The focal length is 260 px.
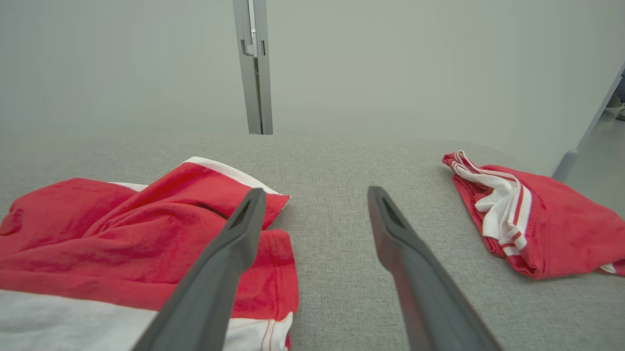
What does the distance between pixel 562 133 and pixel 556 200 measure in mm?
693

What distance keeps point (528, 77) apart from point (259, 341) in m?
0.880

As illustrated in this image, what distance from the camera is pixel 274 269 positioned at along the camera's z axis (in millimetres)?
216

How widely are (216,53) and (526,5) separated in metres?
0.776

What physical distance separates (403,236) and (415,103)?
2.411 ft

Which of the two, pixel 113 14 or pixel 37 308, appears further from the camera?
pixel 113 14

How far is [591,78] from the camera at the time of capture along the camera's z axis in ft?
2.193

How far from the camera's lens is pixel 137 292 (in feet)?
0.590

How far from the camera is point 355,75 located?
2.287ft

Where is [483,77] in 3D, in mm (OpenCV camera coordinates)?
(455, -262, 686)

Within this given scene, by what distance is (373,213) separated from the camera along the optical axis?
9.7 cm

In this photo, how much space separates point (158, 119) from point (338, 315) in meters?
0.825

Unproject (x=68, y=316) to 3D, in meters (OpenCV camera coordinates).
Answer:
(-0.165, 0.096, 0.162)

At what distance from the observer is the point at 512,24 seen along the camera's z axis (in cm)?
61.7

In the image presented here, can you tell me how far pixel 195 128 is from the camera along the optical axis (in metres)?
0.790

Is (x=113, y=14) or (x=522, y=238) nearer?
(x=522, y=238)

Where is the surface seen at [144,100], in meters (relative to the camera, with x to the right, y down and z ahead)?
(-0.509, -0.228, 0.756)

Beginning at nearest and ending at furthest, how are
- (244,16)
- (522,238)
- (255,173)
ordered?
(522,238) → (255,173) → (244,16)

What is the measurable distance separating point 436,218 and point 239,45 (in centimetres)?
63.8

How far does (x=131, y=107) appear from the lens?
770mm

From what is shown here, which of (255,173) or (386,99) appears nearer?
(255,173)

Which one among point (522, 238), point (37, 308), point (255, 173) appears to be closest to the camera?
point (37, 308)

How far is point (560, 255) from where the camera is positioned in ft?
0.741
